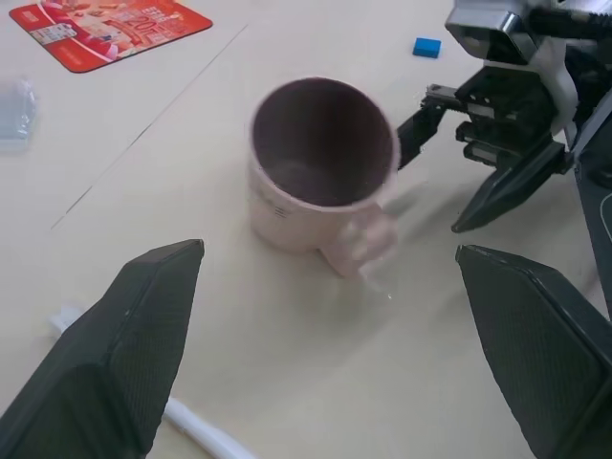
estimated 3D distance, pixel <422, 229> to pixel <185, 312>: 9.5 in
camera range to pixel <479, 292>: 3.7 in
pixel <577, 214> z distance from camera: 12.3 in
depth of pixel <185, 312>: 3.5 in
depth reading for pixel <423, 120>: 10.8 in
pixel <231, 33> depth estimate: 17.0 in
